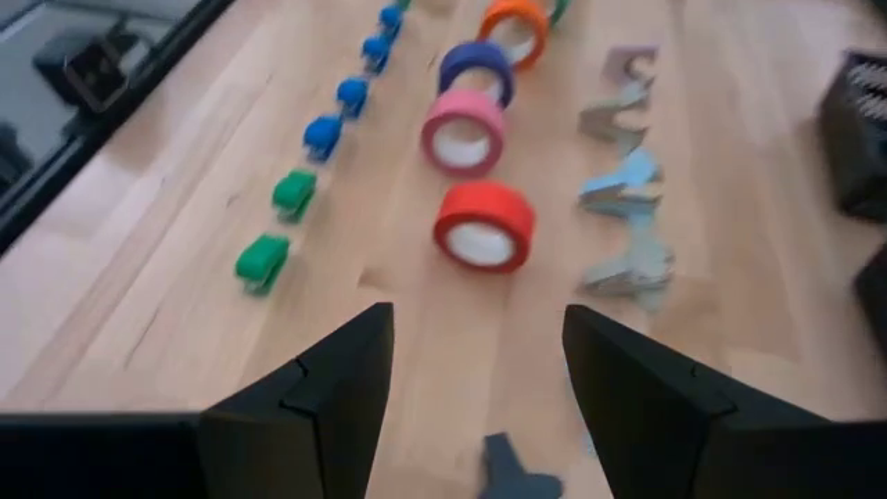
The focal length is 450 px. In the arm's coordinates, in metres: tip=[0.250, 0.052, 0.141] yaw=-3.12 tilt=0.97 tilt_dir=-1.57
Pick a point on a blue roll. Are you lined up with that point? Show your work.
Blue roll: at (473, 54)
Where the gripper would land if lowered straight down: (451, 454)
Gap right in the picture ≈ 0.015 m
Gap up in the picture ≈ 0.267 m
Picture right, in the arm's axes = (cos(yaw), sin(yaw)) = (cos(-3.12), sin(-3.12)) = (-1.000, -0.022)
Picture up, in the arm's axes = (-sin(yaw), cos(yaw)) = (0.022, -1.000)
Move = gap right × picture right + gap up × picture up = 0.015 × (-1.000, -0.022) + 0.267 × (0.022, -1.000) = (-0.009, -0.267) m
New position = tip + move = (0.250, 0.052) + (-0.009, -0.267) = (0.241, -0.215) m
Length of the move = √((-0.009)² + (-0.267)²) = 0.267 m
Lined up (within 0.02 m)? 0.267 ≥ 0.02, so no
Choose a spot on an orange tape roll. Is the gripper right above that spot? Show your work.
Orange tape roll: at (485, 222)
Where the gripper would land if lowered straight down: (451, 454)
Gap right in the picture ≈ 0.017 m
Gap up in the picture ≈ 0.114 m
Picture right, in the arm's axes = (cos(yaw), sin(yaw)) = (cos(-3.12), sin(-3.12)) = (-1.000, -0.022)
Picture up, in the arm's axes = (-sin(yaw), cos(yaw)) = (0.022, -1.000)
Move = gap right × picture right + gap up × picture up = 0.017 × (-1.000, -0.022) + 0.114 × (0.022, -1.000) = (-0.014, -0.114) m
New position = tip + move = (0.250, 0.052) + (-0.014, -0.114) = (0.236, -0.062) m
Length of the move = √((-0.014)² + (-0.114)²) = 0.115 m
Lined up (within 0.02 m)? 0.115 ≥ 0.02, so no
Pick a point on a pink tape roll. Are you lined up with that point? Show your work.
Pink tape roll: at (466, 158)
Where the gripper would land if lowered straight down: (451, 454)
Gap right in the picture ≈ 0.011 m
Gap up in the picture ≈ 0.202 m
Picture right, in the arm's axes = (cos(yaw), sin(yaw)) = (cos(-3.12), sin(-3.12)) = (-1.000, -0.022)
Picture up, in the arm's axes = (-sin(yaw), cos(yaw)) = (0.022, -1.000)
Move = gap right × picture right + gap up × picture up = 0.011 × (-1.000, -0.022) + 0.202 × (0.022, -1.000) = (-0.007, -0.202) m
New position = tip + move = (0.250, 0.052) + (-0.007, -0.202) = (0.243, -0.150) m
Length of the move = √((-0.007)² + (-0.202)²) = 0.202 m
Lined up (within 0.02 m)? 0.202 ≥ 0.02, so no
